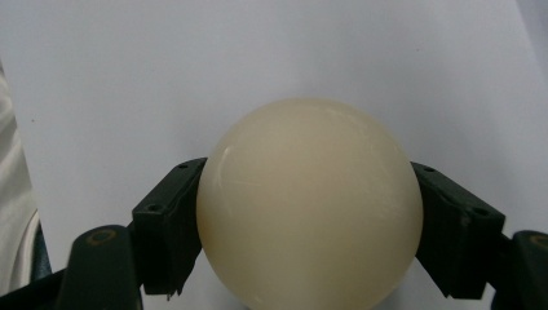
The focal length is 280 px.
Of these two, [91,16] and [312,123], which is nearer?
[312,123]

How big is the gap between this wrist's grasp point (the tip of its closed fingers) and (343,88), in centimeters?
3.8

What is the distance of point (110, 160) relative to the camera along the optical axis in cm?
11.4

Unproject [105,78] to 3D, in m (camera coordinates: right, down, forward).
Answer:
(-0.070, -0.032, 0.116)

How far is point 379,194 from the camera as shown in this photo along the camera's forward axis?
73 millimetres

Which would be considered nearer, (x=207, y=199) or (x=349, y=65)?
(x=207, y=199)

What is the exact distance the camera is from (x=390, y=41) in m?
0.114

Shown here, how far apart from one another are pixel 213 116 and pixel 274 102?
0.131 feet

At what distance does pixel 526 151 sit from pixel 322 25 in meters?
0.095

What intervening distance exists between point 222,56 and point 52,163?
0.082 meters

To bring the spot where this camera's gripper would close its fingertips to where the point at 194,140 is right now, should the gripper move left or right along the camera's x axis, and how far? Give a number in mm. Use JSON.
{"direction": "left", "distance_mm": 41}

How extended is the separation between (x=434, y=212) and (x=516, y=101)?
0.242 ft

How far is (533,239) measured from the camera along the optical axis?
61mm

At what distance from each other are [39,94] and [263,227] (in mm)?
113

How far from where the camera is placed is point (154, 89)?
0.378 ft

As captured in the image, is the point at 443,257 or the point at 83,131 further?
the point at 83,131

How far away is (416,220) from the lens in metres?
0.077

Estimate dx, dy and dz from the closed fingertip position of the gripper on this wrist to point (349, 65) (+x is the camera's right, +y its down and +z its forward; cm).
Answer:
(2.2, -4.3, 0.2)

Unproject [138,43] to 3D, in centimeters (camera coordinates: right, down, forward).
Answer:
(-5.6, -4.7, 11.7)

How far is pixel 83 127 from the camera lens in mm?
115

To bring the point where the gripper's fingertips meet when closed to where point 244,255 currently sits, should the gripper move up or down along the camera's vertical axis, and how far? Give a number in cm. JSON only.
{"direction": "down", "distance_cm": 2.0}

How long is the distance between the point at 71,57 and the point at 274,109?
0.097 meters

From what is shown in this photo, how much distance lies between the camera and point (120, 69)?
0.116 m

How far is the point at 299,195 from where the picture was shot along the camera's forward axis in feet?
0.232

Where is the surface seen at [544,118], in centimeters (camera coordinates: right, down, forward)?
(10.7, -1.4, 11.1)
